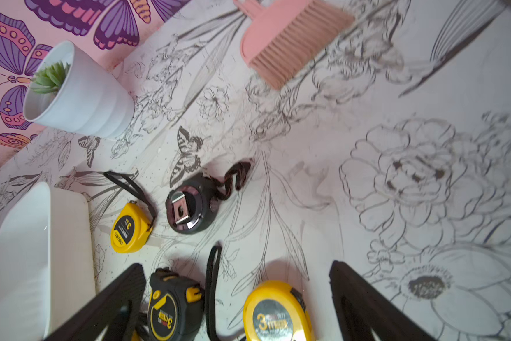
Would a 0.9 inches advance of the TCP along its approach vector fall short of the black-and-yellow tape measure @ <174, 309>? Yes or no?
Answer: yes
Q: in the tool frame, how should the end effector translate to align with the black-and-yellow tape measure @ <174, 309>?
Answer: 2.6 inches to the left, then 5.0 inches down
